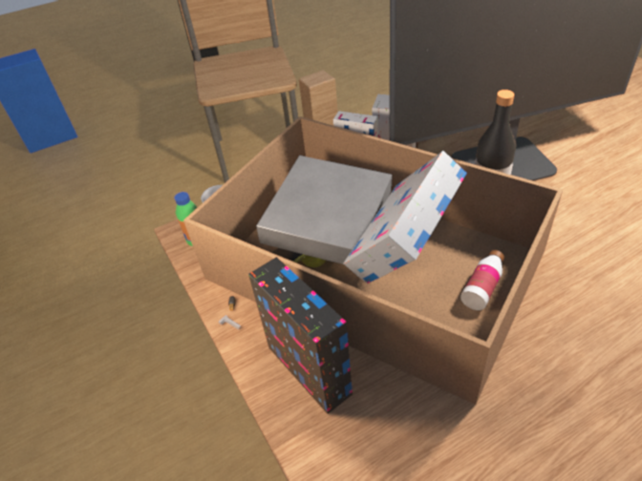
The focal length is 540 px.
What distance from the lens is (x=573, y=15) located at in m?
1.089

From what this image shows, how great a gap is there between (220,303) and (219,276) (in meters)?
0.056

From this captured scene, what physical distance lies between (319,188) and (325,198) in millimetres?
34

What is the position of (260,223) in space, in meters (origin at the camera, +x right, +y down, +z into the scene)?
(-0.118, -0.032, 1.046)

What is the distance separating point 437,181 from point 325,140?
40.7 cm

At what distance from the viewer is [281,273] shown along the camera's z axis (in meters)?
0.853

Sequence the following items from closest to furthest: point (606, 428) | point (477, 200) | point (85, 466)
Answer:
point (606, 428), point (477, 200), point (85, 466)

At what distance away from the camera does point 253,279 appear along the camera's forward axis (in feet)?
2.789

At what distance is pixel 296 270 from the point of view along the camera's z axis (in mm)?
923

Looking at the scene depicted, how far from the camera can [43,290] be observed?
225.3 cm

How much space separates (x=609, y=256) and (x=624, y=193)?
0.722 ft

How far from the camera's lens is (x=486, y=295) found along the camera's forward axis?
0.997 meters

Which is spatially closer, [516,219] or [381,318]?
[381,318]

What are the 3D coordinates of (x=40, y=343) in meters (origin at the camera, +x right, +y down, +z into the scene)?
(-1.058, 0.388, 2.061)

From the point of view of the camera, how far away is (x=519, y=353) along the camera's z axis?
3.123ft

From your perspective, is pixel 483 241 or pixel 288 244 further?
pixel 483 241

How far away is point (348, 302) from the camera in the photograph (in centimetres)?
89.9
